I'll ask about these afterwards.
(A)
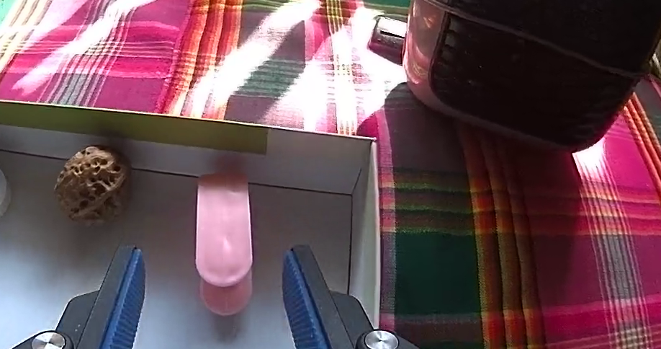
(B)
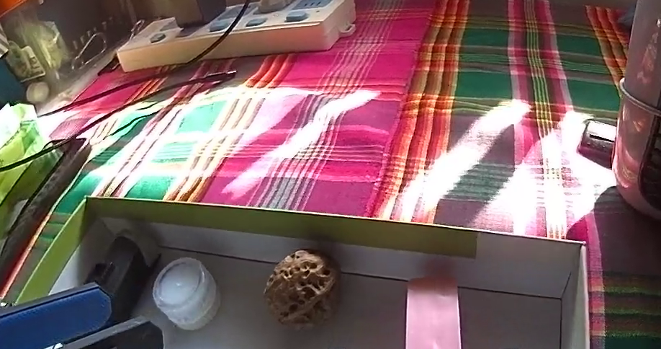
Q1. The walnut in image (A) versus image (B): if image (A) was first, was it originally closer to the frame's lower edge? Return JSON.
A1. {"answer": "no"}

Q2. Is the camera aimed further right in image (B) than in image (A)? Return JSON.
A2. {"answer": "no"}

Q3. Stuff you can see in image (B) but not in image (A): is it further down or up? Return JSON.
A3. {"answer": "up"}

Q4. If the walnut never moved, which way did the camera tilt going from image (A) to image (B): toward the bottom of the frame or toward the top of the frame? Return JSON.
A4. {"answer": "toward the top of the frame"}

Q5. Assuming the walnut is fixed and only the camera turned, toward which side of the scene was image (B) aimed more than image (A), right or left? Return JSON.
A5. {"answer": "left"}

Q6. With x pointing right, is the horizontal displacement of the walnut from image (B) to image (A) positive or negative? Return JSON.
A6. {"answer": "negative"}

